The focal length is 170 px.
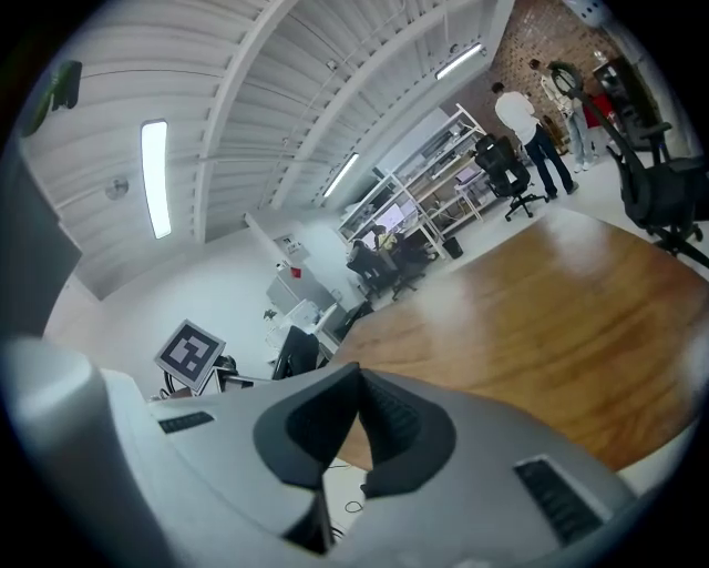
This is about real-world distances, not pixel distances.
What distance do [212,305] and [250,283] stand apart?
610 mm

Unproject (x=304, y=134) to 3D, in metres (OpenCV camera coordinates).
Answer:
(-0.753, -2.070, 1.865)

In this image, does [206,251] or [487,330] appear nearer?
[487,330]

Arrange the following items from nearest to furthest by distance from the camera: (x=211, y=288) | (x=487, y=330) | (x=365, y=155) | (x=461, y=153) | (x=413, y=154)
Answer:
(x=487, y=330) < (x=211, y=288) < (x=461, y=153) < (x=413, y=154) < (x=365, y=155)

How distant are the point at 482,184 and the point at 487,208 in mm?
447

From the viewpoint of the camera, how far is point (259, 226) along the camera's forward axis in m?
2.434

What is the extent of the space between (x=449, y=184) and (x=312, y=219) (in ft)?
9.985

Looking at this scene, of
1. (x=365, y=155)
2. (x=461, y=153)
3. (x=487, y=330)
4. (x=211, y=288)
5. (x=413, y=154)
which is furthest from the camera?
(x=365, y=155)

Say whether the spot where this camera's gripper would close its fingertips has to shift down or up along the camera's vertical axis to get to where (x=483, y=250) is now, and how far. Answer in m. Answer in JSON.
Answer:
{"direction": "up", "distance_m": 0.421}

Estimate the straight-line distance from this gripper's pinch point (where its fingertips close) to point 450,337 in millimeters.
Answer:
300

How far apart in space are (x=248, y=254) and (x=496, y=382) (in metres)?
2.884

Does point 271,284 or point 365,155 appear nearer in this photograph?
point 271,284

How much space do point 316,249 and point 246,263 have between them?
130.6 cm

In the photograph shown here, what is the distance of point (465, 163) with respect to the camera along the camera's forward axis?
7.113 feet

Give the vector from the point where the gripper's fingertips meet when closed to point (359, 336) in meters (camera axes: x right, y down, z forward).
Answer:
(0.017, 0.176, 0.553)

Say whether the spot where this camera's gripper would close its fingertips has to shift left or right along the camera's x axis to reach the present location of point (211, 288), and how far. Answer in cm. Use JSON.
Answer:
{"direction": "left", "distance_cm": 187.4}

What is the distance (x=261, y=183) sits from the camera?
2162 millimetres

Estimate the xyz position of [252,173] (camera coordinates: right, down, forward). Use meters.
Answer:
(-1.452, -1.477, 1.848)

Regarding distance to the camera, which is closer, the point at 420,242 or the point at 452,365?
the point at 452,365

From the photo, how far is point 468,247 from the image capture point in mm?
2058

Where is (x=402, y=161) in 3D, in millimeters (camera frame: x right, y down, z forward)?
(860, -2250, 2705)

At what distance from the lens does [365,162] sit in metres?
3.320

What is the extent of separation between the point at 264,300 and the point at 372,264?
161.8 cm

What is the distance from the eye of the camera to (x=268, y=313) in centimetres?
156.9

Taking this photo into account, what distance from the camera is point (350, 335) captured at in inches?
28.94

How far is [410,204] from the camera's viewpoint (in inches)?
103.20

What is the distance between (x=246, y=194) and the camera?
2097 mm
